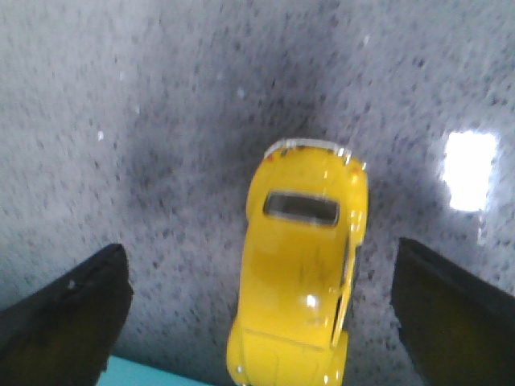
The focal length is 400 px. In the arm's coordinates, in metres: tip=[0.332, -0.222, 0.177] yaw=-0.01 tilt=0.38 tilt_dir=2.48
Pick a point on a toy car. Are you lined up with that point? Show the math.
Toy car: at (308, 192)
Spot straight below the gripper: (264, 279)
Error right in the image ≈ 0.011 m
Error up in the image ≈ 0.028 m
Image right, in the arm's axes = (cos(yaw), sin(yaw)) = (cos(-0.01), sin(-0.01)) = (1.000, -0.010)
Image up, in the arm's axes = (-sin(yaw), cos(yaw)) = (0.010, 1.000)
Move = error right * image right + error up * image up = 0.011 * (1.000, -0.010) + 0.028 * (0.010, 1.000) = (0.011, 0.028) m
Goal = tip + move = (0.332, -0.222) + (0.011, 0.028) = (0.343, -0.194) m
Distance to move = sqrt(0.011^2 + 0.028^2) = 0.030 m
Lined up (within 0.02 m)? 0.030 >= 0.02, so no
